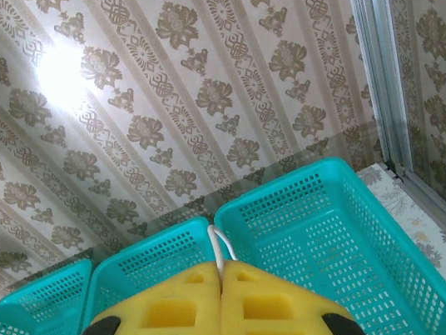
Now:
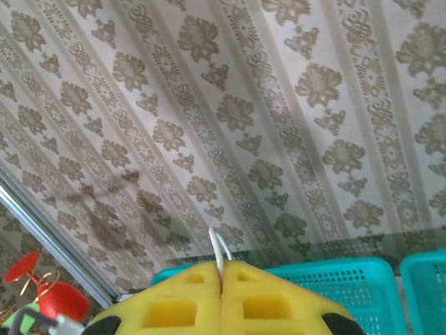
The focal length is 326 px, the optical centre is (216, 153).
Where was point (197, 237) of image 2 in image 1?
[34, 250]
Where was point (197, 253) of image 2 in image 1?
[39, 267]
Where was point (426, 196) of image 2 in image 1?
[223, 153]
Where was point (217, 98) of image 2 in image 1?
[5, 94]
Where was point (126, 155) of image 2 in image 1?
out of view
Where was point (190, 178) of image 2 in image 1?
[3, 186]
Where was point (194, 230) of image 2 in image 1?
[27, 242]
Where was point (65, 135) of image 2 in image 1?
out of view
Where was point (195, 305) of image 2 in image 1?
on the gripper
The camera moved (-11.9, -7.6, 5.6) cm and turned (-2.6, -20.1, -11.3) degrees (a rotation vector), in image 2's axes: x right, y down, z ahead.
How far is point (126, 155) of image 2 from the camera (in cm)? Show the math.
Match in image 1: out of view, so can't triangulate
Depth by eye: about 67.0 cm
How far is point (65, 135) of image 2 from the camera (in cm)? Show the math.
Match in image 1: out of view, so can't triangulate
Depth by eye: about 68.3 cm
